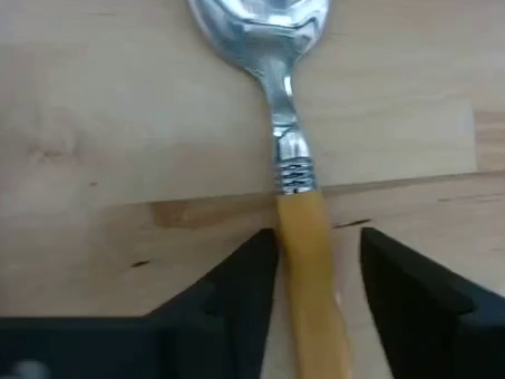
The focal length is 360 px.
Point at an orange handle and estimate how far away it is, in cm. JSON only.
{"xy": [304, 230], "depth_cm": 10.6}
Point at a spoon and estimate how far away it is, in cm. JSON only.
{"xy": [260, 15], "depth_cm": 10.2}
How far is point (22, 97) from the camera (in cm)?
9.4
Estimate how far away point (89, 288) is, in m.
0.099
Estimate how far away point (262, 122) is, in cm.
11.1
